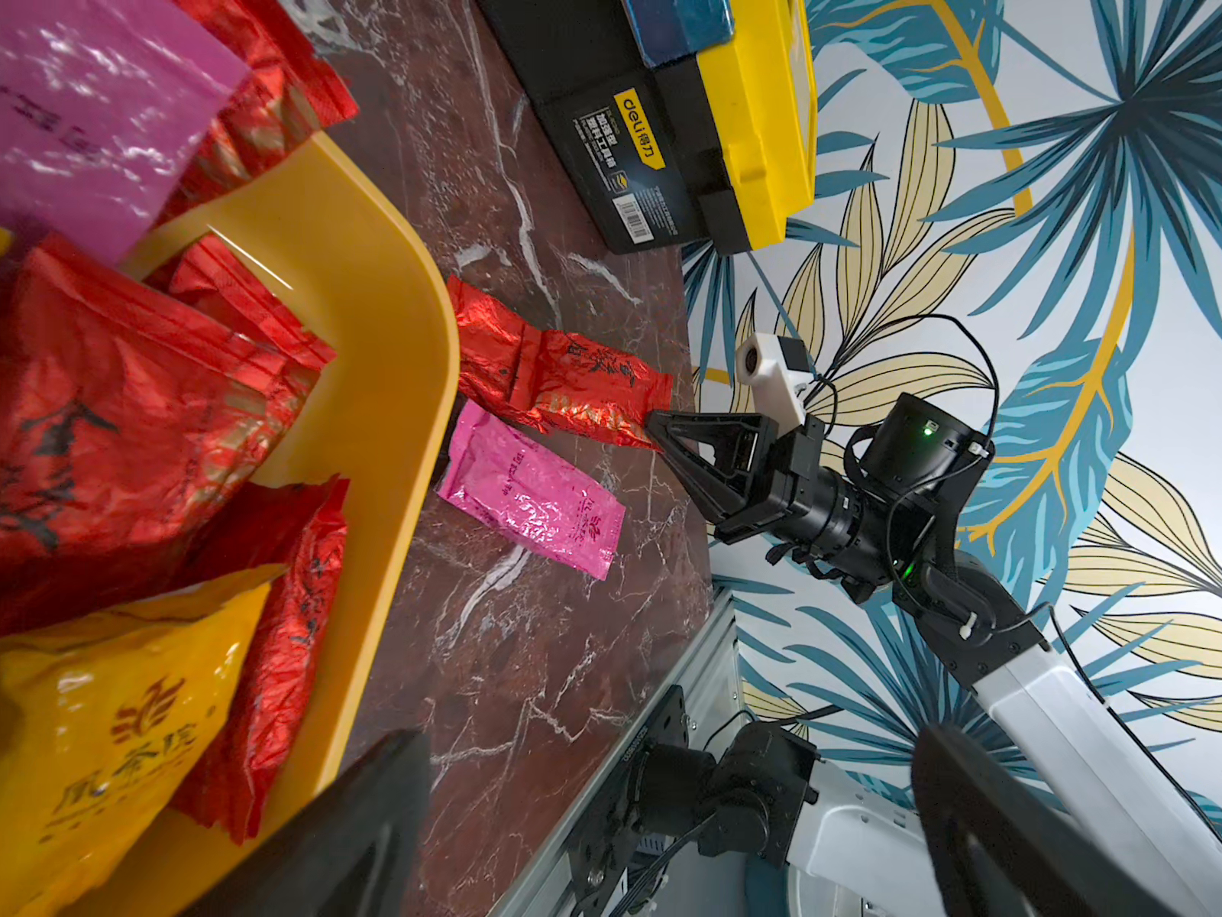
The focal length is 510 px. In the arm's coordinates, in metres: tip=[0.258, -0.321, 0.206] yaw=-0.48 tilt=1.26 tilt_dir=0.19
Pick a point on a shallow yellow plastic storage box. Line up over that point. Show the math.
Shallow yellow plastic storage box: at (311, 227)
Spot straight below the gripper: (243, 683)
Error right in the picture ≈ 0.016 m
Error up in the picture ≈ 0.145 m
Picture right, in the arm's axes = (cos(yaw), sin(yaw)) = (cos(-0.48), sin(-0.48)) = (0.887, -0.462)
Picture up, in the arm's axes = (-sin(yaw), cos(yaw)) = (0.462, 0.887)
Move = error right × picture right + error up × picture up = 0.016 × (0.887, -0.462) + 0.145 × (0.462, 0.887) = (0.081, 0.121) m
New position = tip + move = (0.258, -0.321) + (0.081, 0.121) = (0.339, -0.200) m
Distance to move = √(0.081² + 0.121²) = 0.146 m
Lined up before the move (within 0.02 m)? 0.146 ≥ 0.02, so no
